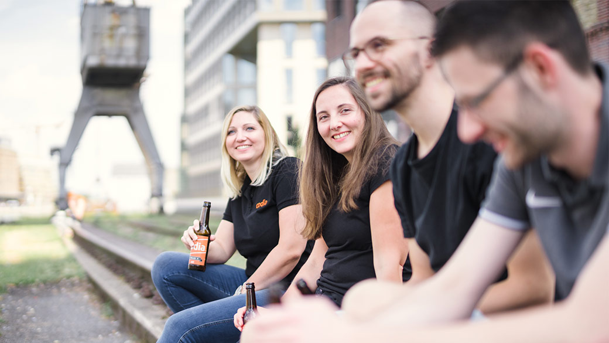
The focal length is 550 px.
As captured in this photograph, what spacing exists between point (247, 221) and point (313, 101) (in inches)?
37.5

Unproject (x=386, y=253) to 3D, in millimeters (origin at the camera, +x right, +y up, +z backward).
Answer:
(362, -364, -2461)

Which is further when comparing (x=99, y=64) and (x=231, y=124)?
(x=99, y=64)

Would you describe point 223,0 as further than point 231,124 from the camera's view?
Yes

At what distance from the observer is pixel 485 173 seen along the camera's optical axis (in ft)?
5.51

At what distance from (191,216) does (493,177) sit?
21.5m

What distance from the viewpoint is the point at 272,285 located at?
226 cm

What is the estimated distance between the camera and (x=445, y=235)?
5.82 ft

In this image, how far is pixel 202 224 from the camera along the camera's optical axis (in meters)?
3.76

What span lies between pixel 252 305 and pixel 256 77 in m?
49.6

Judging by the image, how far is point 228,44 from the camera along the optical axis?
53719mm

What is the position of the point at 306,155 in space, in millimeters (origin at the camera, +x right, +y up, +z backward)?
(11, 91, -3086)

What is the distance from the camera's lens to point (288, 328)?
105 centimetres

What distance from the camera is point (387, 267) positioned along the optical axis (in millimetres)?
2432

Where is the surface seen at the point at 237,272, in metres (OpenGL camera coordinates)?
(-0.45, -0.68, -3.74)

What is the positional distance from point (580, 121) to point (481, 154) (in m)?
0.60

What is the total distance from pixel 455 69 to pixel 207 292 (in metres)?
2.76

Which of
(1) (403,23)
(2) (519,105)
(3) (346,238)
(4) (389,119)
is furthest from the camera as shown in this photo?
(4) (389,119)

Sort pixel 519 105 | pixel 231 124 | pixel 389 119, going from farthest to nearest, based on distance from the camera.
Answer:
pixel 389 119
pixel 231 124
pixel 519 105

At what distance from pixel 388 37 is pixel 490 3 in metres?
0.68

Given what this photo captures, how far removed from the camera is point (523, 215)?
138 cm

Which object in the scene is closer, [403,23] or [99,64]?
[403,23]

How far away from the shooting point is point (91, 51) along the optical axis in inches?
837
